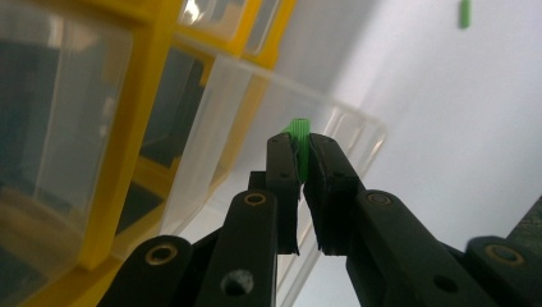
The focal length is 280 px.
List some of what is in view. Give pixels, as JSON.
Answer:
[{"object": "small green peg", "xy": [298, 131]}]

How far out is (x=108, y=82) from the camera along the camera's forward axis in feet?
0.349

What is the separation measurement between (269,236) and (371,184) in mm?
284

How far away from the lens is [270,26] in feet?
0.890

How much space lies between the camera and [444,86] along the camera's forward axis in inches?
11.15

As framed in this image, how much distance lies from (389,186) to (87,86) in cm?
30.0

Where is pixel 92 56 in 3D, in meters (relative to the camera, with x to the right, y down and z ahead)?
(-0.067, -0.036, 0.103)

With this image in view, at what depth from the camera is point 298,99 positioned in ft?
1.028

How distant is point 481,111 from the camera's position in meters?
0.282

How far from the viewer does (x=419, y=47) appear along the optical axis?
280 millimetres

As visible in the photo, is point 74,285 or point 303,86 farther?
point 303,86

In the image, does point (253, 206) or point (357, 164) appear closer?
point (253, 206)

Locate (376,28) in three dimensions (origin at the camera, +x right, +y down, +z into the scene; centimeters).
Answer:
(10.8, -12.8, 28.3)

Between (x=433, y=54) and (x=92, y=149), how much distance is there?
306 millimetres

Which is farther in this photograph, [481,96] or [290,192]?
[481,96]

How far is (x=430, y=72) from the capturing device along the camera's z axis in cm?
28.3

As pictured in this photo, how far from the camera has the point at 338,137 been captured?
316 mm

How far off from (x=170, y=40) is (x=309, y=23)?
8.58 inches
